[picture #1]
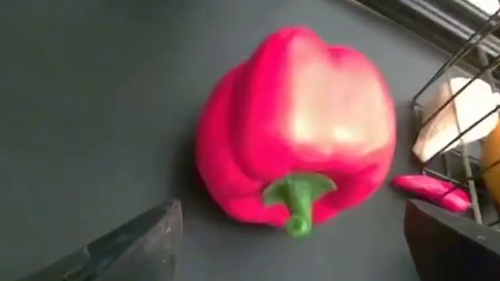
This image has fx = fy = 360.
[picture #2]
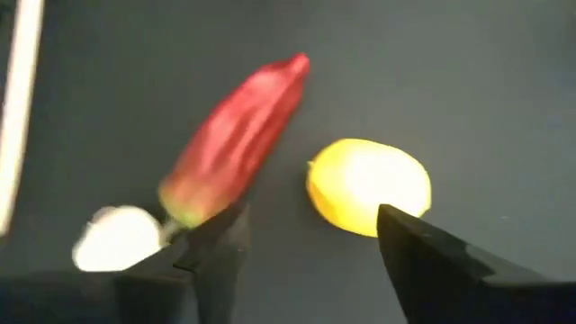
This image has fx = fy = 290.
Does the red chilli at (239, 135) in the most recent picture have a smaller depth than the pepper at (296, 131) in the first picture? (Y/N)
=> N.
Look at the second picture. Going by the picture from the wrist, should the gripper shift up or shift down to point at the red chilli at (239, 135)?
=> Up.
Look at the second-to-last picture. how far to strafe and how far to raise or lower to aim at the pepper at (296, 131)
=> Right: 0.1 cm / up: 2.1 cm.
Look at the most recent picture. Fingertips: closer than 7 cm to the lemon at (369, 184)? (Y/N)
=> Y.
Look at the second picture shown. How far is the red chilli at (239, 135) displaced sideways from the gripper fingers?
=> Left: 4.0 cm.
